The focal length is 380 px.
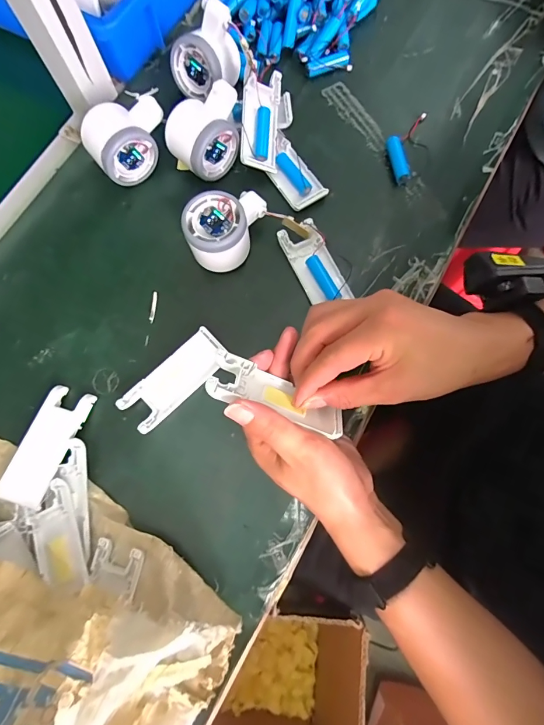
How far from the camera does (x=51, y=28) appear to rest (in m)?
0.34

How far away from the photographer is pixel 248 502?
0.33 meters

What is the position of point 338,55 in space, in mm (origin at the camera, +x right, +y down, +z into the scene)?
(77, -355, 440)

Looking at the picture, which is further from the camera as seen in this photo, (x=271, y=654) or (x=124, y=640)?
(x=271, y=654)

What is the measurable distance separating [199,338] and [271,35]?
1.230 feet

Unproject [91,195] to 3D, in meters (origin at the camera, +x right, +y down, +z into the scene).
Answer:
(-0.192, -0.177, 0.404)

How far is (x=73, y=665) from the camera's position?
22.1 centimetres

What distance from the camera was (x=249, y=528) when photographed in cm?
32.3

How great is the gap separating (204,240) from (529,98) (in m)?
0.41

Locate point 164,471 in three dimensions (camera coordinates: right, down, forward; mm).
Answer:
(-95, 96, 334)

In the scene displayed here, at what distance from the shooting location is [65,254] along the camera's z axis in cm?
38.9

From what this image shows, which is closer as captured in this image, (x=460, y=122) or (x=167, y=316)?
(x=167, y=316)

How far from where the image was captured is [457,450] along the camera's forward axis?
0.41m

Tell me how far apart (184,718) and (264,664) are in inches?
34.88

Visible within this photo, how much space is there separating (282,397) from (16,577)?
0.23 meters

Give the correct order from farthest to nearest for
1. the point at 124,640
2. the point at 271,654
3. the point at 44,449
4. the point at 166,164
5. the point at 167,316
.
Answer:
1. the point at 271,654
2. the point at 166,164
3. the point at 167,316
4. the point at 44,449
5. the point at 124,640

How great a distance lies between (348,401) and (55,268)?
322 mm

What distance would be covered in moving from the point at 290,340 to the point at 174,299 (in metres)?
0.15

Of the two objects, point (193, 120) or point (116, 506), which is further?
point (193, 120)

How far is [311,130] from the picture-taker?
426 mm

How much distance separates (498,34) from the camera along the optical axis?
0.46 m

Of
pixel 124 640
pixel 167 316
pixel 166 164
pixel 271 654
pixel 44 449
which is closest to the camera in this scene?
pixel 124 640

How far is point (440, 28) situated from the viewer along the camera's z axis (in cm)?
46.2
